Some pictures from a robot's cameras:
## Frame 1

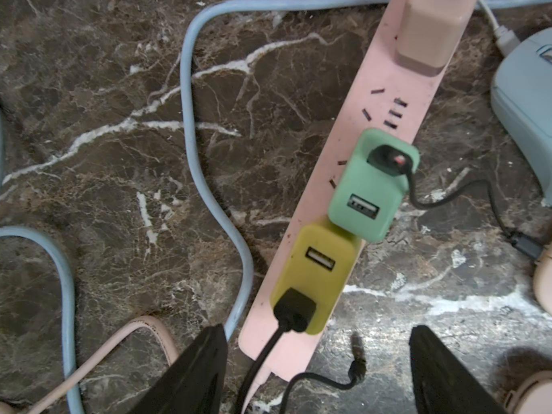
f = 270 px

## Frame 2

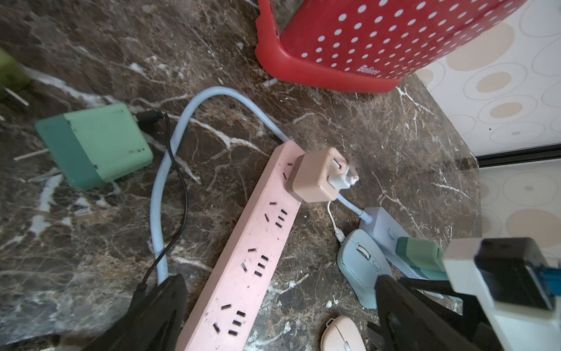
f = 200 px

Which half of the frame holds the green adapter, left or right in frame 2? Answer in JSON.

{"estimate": "left"}

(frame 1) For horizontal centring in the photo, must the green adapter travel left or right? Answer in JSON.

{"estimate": "left"}

